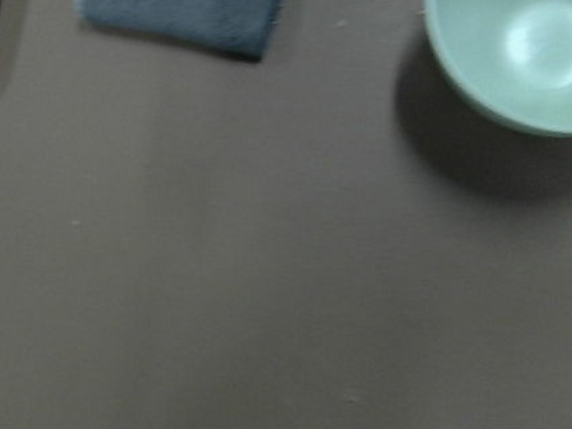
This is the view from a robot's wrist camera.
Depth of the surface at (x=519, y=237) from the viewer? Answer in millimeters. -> 332 mm
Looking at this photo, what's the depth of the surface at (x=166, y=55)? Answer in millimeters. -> 372 mm
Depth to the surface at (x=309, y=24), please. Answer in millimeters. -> 364 mm
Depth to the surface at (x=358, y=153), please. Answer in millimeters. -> 349 mm
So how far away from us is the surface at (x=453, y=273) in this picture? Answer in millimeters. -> 334 mm
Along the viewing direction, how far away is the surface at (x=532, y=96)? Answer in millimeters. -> 334 mm
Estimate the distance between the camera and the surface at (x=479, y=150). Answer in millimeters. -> 341 mm
